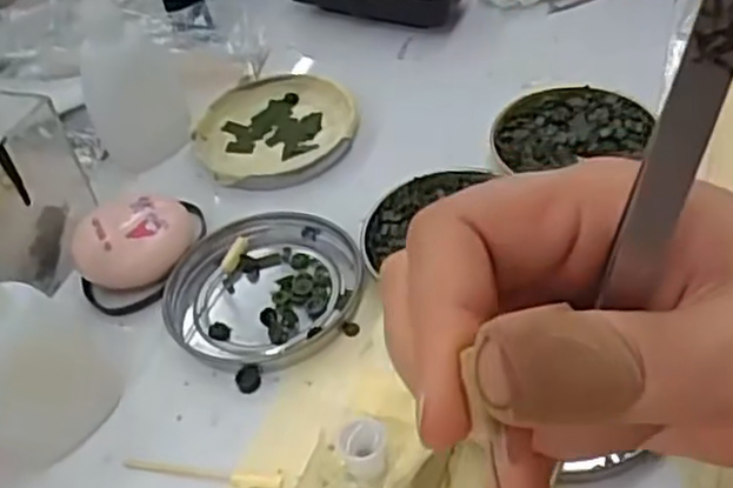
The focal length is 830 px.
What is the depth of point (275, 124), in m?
0.415
